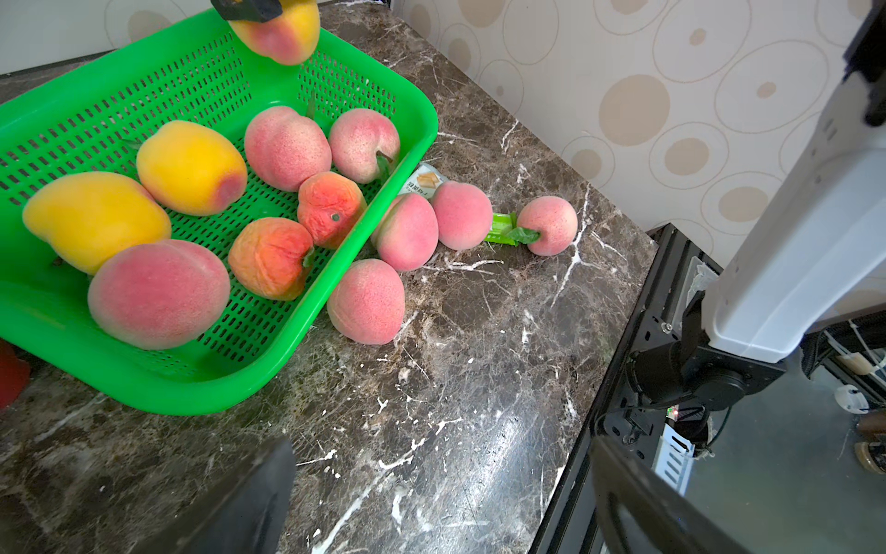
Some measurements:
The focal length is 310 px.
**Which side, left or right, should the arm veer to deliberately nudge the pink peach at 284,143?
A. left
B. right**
A. left

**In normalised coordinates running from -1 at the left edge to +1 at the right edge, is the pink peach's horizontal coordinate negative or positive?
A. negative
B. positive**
A. negative

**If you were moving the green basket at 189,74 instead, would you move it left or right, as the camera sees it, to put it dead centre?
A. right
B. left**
A. right

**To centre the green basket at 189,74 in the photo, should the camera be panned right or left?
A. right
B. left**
B. left

